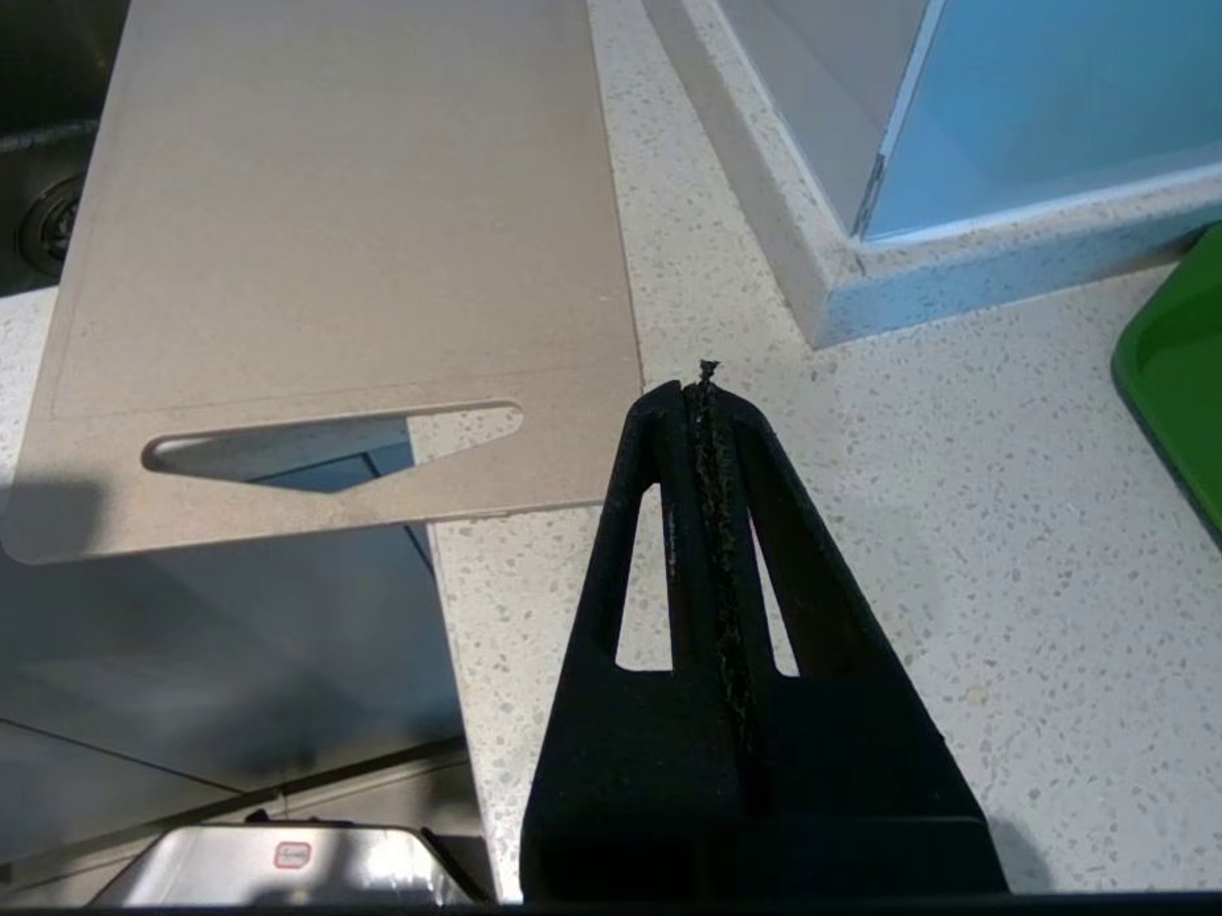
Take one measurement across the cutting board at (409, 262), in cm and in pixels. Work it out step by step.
Real span: about 26.0 cm
Endpoints: (70, 262), (624, 262)
Span in pixels = 624 - 70 = 554 px
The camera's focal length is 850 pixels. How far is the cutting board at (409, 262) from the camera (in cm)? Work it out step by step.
Distance from the camera = focal length * real span / span in pixels = 850 * 26.0 / 554 = 39.9 cm
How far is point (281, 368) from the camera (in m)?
0.370
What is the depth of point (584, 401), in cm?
36.0
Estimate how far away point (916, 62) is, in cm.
26.7
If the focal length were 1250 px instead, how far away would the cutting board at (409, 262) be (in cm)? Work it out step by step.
Distance from the camera = focal length * real span / span in pixels = 1250 * 26.0 / 554 = 58.7 cm
